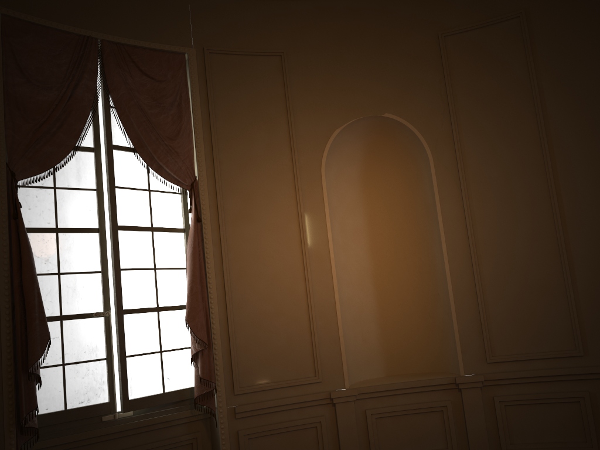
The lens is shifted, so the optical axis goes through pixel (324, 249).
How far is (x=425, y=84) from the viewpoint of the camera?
4.47 m

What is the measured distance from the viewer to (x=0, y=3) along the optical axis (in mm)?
3485

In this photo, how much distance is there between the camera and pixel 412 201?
15.5 feet

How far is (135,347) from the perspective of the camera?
3.78 metres

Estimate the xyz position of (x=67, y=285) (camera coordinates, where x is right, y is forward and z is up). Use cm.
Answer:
(-182, 367, -25)

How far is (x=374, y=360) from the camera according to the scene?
4.63 m

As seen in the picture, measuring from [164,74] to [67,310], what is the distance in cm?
196

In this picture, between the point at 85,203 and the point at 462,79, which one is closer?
the point at 85,203

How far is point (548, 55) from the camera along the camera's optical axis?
4.18 meters

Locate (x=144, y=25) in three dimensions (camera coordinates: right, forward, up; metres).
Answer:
(-1.42, 4.11, 1.77)

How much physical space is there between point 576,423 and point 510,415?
1.54ft

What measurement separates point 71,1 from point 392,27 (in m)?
2.57

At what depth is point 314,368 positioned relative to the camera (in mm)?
4156

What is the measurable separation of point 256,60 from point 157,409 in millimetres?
2943

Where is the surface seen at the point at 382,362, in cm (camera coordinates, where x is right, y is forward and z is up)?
(52, 465, -102)

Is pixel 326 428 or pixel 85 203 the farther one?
pixel 326 428

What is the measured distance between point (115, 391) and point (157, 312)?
633 mm

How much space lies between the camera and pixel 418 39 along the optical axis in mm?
4522

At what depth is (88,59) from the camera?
3.82 metres

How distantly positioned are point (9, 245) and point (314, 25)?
3.01m

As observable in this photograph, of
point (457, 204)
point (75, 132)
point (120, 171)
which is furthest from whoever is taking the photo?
point (457, 204)

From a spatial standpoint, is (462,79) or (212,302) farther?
(462,79)

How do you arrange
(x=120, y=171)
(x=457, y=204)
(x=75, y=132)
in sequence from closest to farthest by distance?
(x=75, y=132)
(x=120, y=171)
(x=457, y=204)
